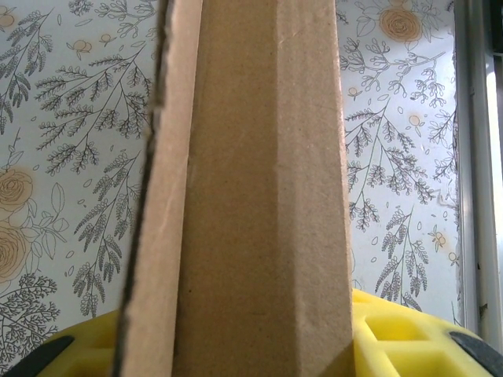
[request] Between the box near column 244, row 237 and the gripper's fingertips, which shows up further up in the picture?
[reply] the box near column 244, row 237
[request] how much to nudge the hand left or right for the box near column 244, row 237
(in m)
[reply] left 0.004 meters
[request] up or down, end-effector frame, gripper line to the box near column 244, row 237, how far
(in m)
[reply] up 0.035 meters
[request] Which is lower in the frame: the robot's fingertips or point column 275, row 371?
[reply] point column 275, row 371
